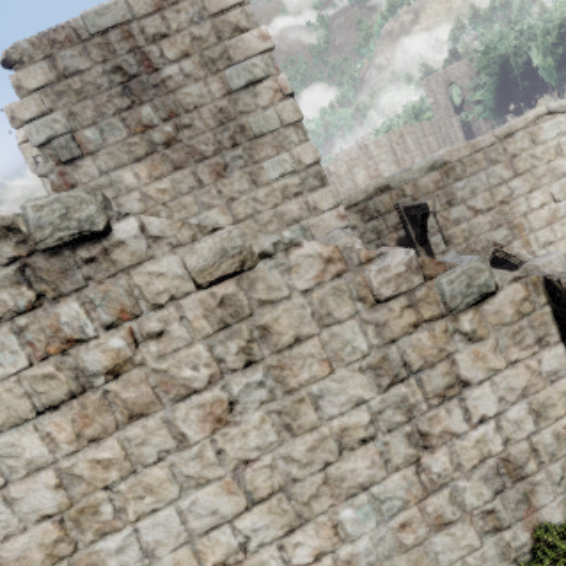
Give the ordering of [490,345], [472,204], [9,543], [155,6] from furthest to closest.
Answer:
[472,204]
[155,6]
[490,345]
[9,543]

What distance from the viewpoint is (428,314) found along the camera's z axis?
21.0ft

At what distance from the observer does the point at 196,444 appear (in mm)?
6105

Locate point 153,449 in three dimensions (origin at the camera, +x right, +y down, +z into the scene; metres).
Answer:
(-1.30, 1.74, 6.06)

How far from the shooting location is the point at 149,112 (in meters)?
10.7

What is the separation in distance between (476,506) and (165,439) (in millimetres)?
3763

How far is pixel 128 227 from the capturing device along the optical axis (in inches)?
235

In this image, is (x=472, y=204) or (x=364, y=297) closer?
(x=364, y=297)

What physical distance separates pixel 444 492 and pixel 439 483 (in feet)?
0.45

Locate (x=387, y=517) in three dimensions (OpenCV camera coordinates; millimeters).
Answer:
(1236, 2758, 6403)

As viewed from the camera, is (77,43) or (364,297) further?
(77,43)

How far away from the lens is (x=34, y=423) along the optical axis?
593cm

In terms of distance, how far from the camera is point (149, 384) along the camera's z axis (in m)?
6.04

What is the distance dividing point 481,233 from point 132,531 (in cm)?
904

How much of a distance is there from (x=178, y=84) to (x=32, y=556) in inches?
306

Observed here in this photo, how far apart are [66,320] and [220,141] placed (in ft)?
18.6

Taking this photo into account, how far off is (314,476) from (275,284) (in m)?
2.19

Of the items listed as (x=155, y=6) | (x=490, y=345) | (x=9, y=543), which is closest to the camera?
(x=9, y=543)

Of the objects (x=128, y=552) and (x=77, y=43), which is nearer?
(x=128, y=552)

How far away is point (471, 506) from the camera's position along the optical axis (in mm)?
6546

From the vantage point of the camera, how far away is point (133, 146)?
1074 centimetres

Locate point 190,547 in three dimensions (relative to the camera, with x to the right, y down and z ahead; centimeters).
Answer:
(-96, 284, 613)

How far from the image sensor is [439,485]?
6480mm
